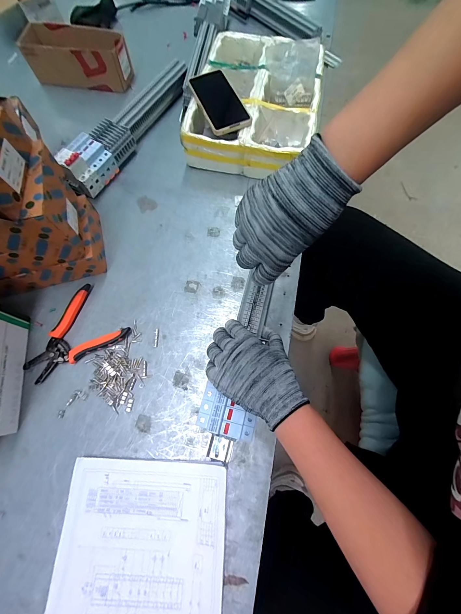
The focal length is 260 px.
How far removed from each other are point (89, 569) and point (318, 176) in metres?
0.523

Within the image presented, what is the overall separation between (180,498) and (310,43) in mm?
813

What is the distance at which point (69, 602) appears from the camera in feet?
1.015

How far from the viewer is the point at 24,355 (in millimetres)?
417

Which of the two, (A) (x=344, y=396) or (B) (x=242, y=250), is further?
(A) (x=344, y=396)

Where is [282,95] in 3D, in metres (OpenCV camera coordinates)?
(0.105, -0.430, 0.520)

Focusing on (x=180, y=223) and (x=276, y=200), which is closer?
(x=276, y=200)

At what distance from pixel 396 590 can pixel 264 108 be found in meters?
0.702

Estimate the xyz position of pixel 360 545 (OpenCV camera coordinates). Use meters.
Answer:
(0.121, 0.222, 0.237)

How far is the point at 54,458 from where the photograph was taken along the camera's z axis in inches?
14.55

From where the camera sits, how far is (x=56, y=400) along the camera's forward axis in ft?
1.293

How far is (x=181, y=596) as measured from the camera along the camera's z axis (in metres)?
0.314

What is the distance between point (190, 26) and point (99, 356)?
3.029 feet

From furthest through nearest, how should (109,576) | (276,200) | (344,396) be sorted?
(344,396) → (109,576) → (276,200)

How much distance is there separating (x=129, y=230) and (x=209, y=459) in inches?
16.64

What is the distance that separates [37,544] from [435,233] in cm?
137.5

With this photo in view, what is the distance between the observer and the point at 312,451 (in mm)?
281

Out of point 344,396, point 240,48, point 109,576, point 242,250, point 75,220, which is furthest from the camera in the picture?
point 344,396

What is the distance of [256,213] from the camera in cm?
23.7

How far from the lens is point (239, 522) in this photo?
342 millimetres

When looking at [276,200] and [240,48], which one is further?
[240,48]

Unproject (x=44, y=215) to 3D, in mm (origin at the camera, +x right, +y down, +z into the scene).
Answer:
(-236, -116, 324)

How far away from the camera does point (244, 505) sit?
348 millimetres
